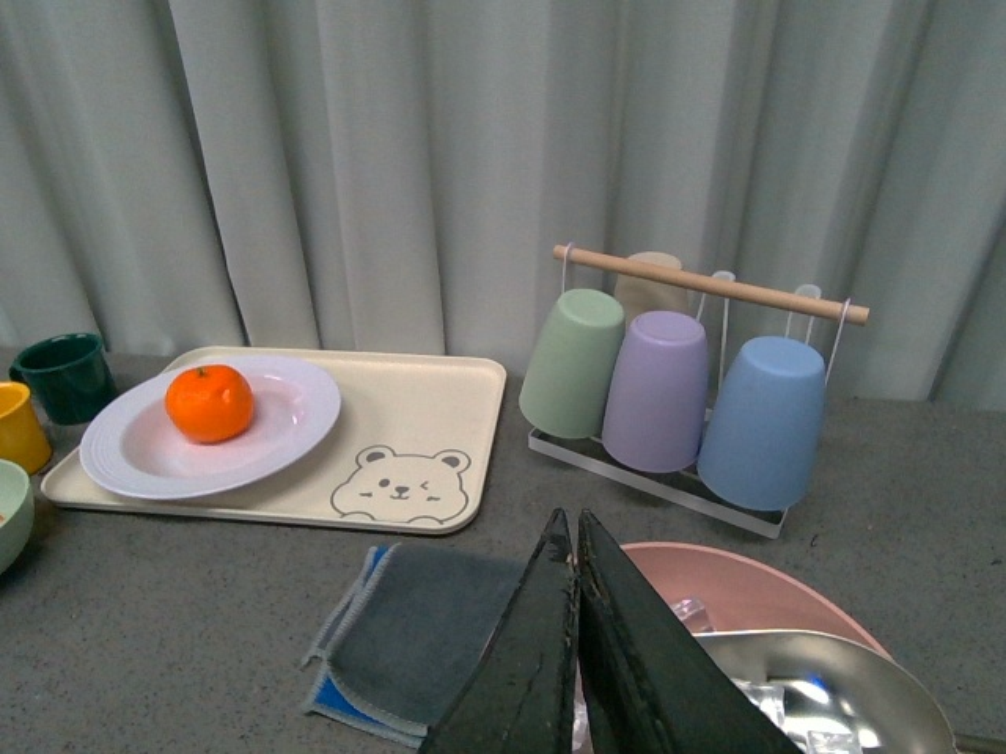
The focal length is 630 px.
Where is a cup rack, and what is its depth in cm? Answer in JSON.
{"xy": [679, 487], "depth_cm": 51.8}
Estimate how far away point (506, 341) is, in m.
0.695
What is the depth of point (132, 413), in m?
0.579
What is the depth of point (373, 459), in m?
0.573
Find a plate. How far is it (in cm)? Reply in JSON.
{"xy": [134, 451], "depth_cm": 55.3}
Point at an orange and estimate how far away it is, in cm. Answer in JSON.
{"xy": [208, 401], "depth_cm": 55.9}
